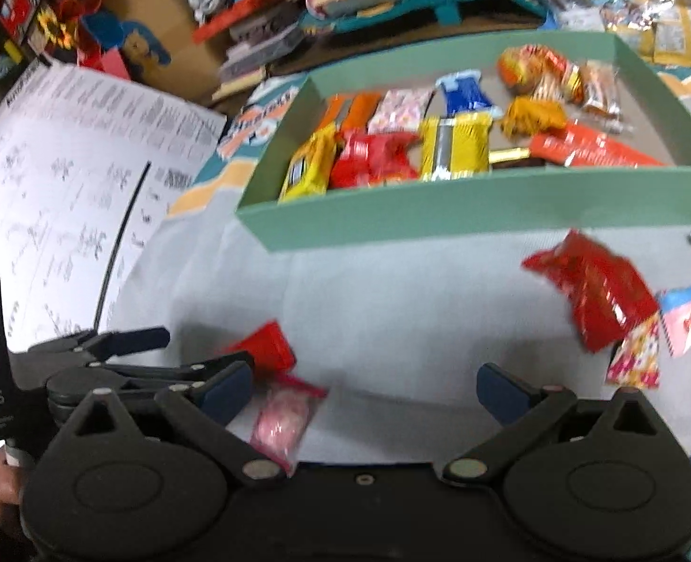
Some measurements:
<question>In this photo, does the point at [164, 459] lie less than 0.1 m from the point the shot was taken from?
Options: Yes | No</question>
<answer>Yes</answer>
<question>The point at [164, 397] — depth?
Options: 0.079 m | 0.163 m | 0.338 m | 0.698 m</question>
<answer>0.079 m</answer>
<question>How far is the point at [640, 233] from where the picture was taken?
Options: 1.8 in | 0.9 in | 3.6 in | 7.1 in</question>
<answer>7.1 in</answer>
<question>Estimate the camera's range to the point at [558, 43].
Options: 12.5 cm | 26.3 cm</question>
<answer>26.3 cm</answer>
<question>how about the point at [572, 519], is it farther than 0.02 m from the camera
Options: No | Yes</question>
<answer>Yes</answer>
